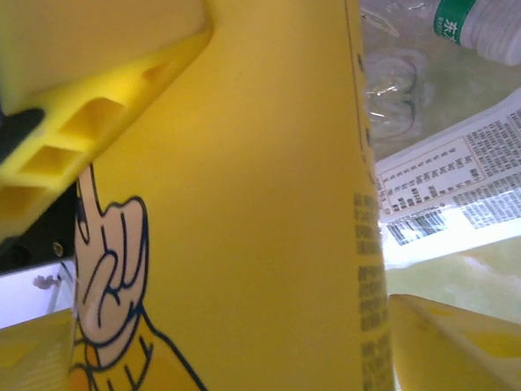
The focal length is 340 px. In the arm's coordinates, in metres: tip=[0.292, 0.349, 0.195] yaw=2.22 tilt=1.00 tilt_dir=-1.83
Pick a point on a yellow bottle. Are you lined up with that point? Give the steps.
Yellow bottle: at (180, 230)
Going straight down, the gripper lands at: (444, 290)
Gap right in the image ≈ 0.017 m, ignoring height (the point only appears left of the landing spot because of the viewpoint)
Gap up in the image ≈ 0.017 m
Image right, in the arm's axes = (cos(yaw), sin(yaw)) = (cos(2.22), sin(2.22)) = (-0.605, 0.797)
Image up, in the arm's axes = (-sin(yaw), cos(yaw)) = (-0.797, -0.605)
Move = gap right × image right + gap up × image up = 0.017 × (-0.605, 0.797) + 0.017 × (-0.797, -0.605) = (-0.024, 0.003) m
New position = tip + move = (0.292, 0.349) + (-0.024, 0.003) = (0.268, 0.352) m
Length of the move = √((-0.024)² + 0.003²) = 0.024 m
Lined up (within 0.02 m)? 0.024 ≥ 0.02, so no
